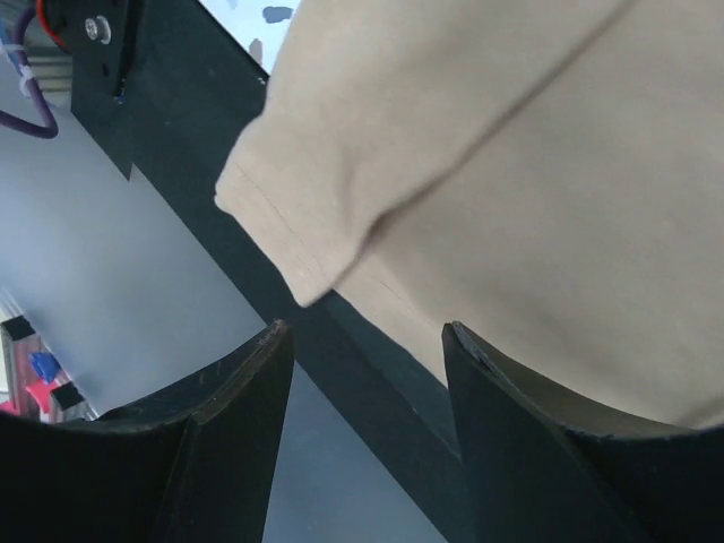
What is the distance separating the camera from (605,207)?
137 mm

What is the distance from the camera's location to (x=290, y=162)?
0.195 m

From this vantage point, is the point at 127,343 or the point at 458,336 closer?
the point at 458,336

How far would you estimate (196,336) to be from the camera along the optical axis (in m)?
0.309

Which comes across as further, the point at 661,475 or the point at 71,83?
the point at 71,83

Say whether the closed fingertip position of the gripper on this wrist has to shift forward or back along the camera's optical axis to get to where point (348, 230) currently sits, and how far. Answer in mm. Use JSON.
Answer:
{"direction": "forward", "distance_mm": 39}

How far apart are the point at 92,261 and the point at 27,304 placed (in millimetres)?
208

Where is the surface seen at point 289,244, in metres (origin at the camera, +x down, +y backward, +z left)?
(-0.016, -0.209, 0.038)

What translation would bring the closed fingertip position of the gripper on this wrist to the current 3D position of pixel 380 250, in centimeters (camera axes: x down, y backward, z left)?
(-2.9, -3.6, -0.5)

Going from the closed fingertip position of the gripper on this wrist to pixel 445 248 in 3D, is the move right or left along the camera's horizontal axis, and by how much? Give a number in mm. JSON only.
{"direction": "right", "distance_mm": 30}

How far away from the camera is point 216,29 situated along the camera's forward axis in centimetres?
19.9

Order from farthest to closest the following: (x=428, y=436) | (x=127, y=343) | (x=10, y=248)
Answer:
(x=10, y=248), (x=127, y=343), (x=428, y=436)

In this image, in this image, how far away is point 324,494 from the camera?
292mm

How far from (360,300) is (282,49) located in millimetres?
111

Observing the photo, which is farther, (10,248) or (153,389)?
(10,248)

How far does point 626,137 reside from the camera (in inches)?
5.01

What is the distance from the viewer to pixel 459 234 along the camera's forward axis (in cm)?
16.9

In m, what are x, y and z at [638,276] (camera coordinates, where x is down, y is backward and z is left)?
(-0.001, -0.139, -0.084)

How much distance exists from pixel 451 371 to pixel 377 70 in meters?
0.111

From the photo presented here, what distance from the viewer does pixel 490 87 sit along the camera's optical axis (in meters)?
0.144

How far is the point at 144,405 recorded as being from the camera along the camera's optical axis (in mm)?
80

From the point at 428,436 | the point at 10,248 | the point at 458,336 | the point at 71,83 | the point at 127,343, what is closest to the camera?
the point at 458,336

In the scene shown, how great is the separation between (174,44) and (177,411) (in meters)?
0.208

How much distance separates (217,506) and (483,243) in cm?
12.3

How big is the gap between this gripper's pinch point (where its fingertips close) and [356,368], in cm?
7.9

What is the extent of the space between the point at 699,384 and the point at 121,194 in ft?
1.079

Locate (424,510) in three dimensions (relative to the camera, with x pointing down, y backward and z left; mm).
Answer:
(123, -234, -28)
